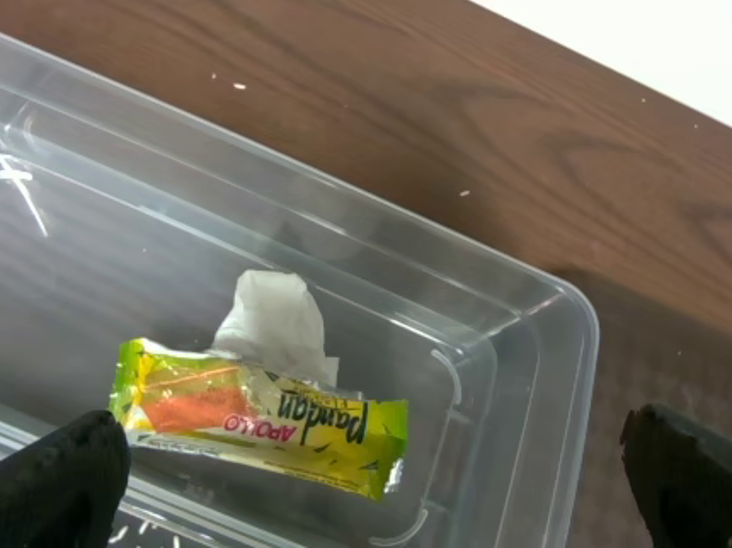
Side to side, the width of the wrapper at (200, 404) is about 41 mm.
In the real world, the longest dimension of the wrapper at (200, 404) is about 137 mm.
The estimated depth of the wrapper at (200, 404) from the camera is 248 mm.
